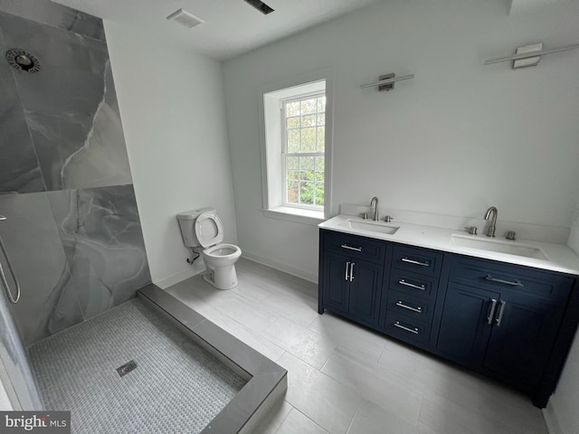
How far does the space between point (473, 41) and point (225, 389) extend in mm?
2886

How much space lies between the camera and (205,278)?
2.85 metres

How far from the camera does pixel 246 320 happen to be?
7.02 ft

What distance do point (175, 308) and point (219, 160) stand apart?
185 cm

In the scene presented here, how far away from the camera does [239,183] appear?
10.6ft

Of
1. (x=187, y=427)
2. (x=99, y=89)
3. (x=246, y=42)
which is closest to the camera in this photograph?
(x=187, y=427)

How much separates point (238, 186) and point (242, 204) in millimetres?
258

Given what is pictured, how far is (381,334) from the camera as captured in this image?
6.40 ft

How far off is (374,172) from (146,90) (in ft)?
7.75

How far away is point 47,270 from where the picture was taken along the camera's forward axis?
1891 mm

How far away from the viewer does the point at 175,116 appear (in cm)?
255

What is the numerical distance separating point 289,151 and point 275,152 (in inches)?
7.6

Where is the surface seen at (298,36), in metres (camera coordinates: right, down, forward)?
(0.08, -1.77, 2.27)

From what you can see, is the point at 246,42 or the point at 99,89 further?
the point at 246,42

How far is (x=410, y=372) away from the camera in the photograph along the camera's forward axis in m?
1.61

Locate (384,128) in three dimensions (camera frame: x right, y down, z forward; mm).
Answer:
(825, -763, 2006)

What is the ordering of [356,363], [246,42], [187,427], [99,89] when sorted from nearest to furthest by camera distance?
[187,427] → [356,363] → [99,89] → [246,42]

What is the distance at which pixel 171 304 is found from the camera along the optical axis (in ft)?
7.31

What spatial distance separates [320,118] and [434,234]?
169 centimetres

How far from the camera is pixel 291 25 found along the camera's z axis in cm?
211

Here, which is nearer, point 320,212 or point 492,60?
point 492,60

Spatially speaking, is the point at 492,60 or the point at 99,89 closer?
the point at 492,60

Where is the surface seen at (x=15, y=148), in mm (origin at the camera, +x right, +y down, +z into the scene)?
(-1986, -496, 1684)
